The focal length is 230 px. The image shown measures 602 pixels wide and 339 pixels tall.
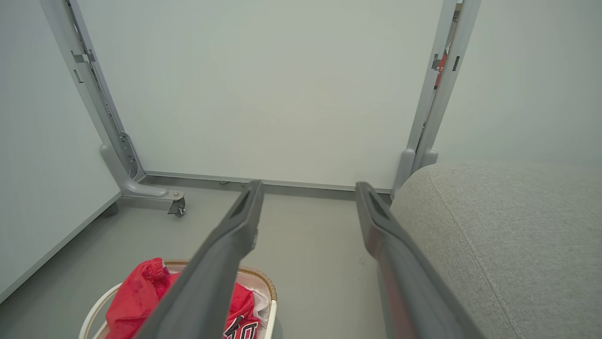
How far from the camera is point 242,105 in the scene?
712 millimetres

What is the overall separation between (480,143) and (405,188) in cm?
40.2

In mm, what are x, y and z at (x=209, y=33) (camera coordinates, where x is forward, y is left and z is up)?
(614, 247, 366)

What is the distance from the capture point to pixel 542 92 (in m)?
0.586

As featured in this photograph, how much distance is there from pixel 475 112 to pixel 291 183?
1.975ft

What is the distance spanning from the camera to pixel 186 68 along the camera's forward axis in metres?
0.670

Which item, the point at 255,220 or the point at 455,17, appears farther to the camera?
the point at 455,17

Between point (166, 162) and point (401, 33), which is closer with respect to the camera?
point (401, 33)

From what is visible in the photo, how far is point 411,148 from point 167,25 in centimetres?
78.7

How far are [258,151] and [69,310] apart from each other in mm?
636

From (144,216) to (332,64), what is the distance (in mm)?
797

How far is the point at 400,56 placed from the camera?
0.595 meters

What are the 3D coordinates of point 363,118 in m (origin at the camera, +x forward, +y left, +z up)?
(0.690, -0.188, 0.149)

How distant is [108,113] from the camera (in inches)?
29.69

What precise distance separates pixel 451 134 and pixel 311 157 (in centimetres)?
42.8

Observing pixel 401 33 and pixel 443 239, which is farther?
pixel 401 33

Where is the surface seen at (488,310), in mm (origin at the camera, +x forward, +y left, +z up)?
(233, -198, -149)

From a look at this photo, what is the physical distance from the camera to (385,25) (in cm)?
56.4

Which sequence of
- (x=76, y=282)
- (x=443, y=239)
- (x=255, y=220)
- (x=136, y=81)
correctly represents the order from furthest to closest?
(x=136, y=81) → (x=76, y=282) → (x=443, y=239) → (x=255, y=220)

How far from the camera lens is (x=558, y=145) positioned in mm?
650

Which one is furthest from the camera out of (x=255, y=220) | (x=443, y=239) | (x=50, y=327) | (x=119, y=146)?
(x=119, y=146)

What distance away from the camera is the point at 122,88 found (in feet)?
2.382

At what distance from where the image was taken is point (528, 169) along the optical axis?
38.7cm
